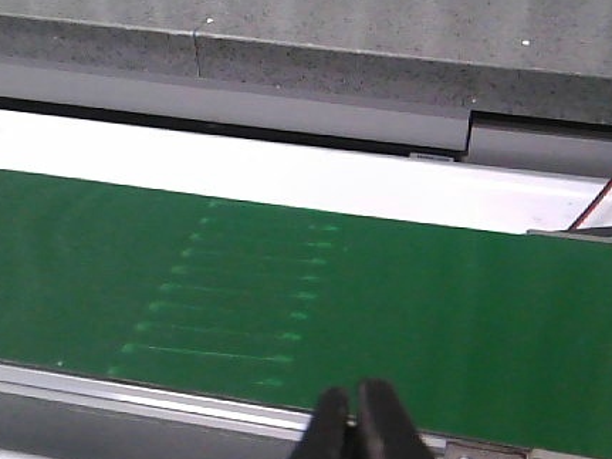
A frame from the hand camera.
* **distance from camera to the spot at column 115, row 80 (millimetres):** 623
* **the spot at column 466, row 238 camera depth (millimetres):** 398
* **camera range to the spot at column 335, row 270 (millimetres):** 378
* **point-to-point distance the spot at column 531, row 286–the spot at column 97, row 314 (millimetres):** 224
